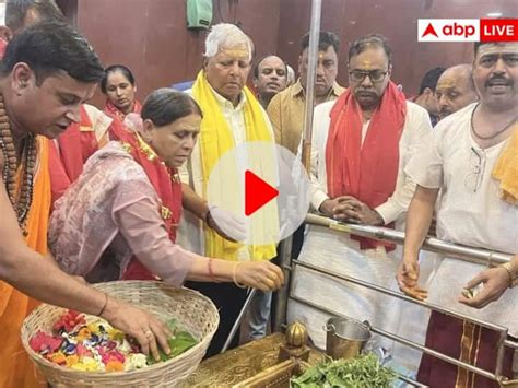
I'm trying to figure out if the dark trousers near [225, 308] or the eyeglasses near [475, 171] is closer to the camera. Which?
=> eyeglasses
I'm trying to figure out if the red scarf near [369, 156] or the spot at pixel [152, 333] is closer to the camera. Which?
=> spot at pixel [152, 333]
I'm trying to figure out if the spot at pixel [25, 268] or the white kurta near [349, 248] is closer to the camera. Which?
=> spot at pixel [25, 268]
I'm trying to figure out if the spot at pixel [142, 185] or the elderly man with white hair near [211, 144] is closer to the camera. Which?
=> spot at pixel [142, 185]
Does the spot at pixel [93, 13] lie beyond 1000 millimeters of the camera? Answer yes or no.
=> Yes
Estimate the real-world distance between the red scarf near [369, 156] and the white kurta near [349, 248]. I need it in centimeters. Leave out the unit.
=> 31.9
